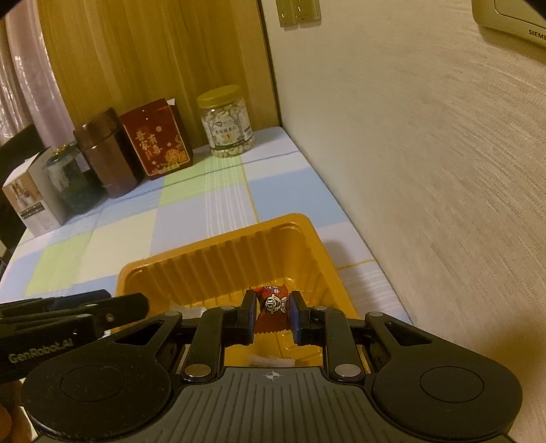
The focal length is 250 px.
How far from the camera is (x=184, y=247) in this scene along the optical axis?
25.4cm

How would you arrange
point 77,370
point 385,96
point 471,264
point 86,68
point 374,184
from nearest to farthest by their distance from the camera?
point 77,370 < point 471,264 < point 385,96 < point 374,184 < point 86,68

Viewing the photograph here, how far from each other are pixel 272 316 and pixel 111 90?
1.985 feet

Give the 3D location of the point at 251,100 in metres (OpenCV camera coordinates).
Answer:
(-0.047, -0.319, 0.539)

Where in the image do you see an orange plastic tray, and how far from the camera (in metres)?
(218, 254), 0.257 metres

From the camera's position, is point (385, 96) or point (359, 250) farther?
point (359, 250)

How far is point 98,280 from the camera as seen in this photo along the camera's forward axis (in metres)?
0.337

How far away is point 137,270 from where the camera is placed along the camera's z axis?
0.246 metres

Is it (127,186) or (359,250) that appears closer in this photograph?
(359,250)

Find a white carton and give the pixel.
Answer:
[32,201]

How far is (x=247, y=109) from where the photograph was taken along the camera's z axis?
0.554m

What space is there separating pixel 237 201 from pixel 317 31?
0.282 meters

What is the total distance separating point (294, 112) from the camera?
46.5cm

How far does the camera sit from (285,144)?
517 millimetres

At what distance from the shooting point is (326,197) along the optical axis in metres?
0.375

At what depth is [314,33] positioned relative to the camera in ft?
0.781

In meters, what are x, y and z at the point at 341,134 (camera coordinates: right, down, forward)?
(0.085, -0.125, 0.286)

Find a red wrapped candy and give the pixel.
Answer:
(272, 301)

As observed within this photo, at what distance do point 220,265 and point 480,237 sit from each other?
0.234 metres

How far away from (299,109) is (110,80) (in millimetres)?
435
